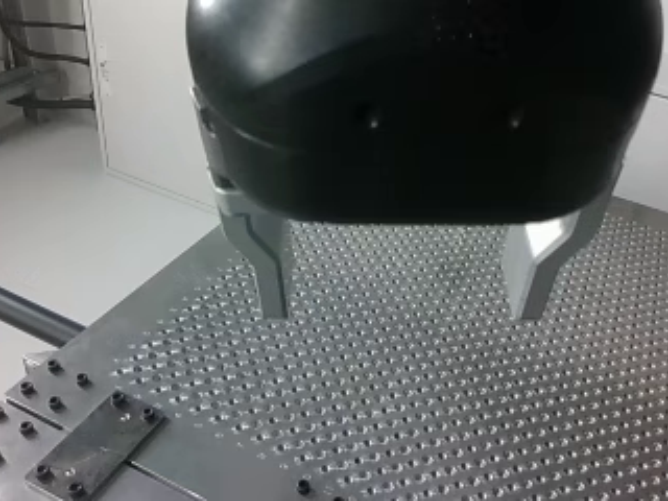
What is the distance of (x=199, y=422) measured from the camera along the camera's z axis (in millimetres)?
524

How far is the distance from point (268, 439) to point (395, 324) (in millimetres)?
194

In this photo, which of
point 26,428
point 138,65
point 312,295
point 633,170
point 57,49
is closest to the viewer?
point 26,428

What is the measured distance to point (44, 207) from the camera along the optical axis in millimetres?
1921

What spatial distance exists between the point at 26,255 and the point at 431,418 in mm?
1502

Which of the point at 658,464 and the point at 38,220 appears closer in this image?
the point at 658,464

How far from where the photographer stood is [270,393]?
55.8 centimetres

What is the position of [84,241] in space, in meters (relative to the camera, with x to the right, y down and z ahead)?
(-0.701, -0.026, 1.818)

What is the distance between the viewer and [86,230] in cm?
185.5

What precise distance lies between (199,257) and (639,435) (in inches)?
18.72

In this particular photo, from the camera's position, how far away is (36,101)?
2.246 m

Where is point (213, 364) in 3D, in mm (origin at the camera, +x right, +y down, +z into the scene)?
(-109, 104, 579)

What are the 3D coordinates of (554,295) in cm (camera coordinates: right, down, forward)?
(25.5, 5.2, 72.6)

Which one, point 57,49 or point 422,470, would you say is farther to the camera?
point 57,49

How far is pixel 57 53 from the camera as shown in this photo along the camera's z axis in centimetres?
220.6

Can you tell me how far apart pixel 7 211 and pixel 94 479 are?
5.386 ft

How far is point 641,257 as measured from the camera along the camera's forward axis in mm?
815

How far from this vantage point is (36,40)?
2.220 metres

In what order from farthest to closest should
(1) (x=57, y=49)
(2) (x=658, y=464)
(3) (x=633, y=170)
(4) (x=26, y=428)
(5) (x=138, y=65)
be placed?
(1) (x=57, y=49), (5) (x=138, y=65), (3) (x=633, y=170), (2) (x=658, y=464), (4) (x=26, y=428)

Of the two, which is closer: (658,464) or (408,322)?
(658,464)

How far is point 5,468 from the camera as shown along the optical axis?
0.472 meters

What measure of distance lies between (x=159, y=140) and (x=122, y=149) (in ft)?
0.569

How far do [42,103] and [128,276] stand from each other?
916 mm
